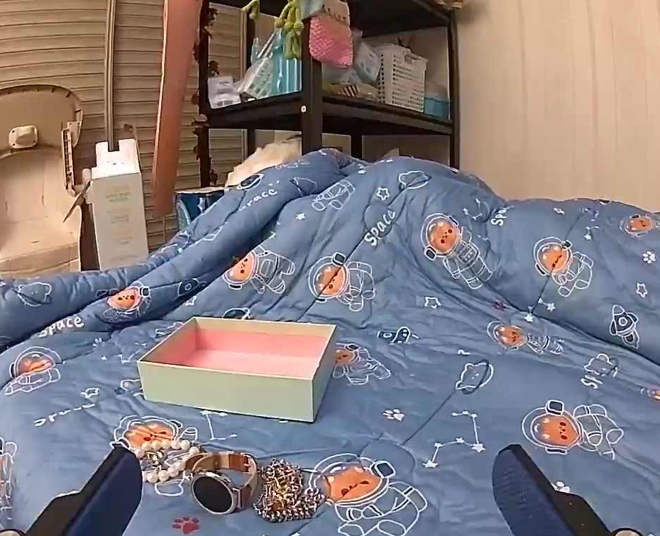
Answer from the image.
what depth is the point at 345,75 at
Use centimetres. approximately 114.5 centimetres
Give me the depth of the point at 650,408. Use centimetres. approximately 37.4 centimetres
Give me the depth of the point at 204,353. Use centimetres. approximately 57.3 centimetres
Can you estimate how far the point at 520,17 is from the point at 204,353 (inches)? approximately 60.8 inches
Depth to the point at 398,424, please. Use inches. approximately 16.5 inches
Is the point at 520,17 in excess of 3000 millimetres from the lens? no
